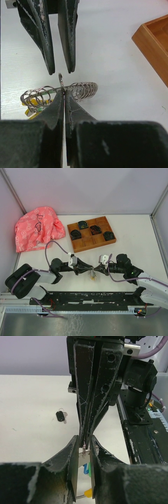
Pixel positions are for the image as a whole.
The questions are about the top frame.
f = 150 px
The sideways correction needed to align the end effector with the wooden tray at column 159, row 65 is 19 cm right.
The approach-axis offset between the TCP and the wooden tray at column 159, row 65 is 13 cm.
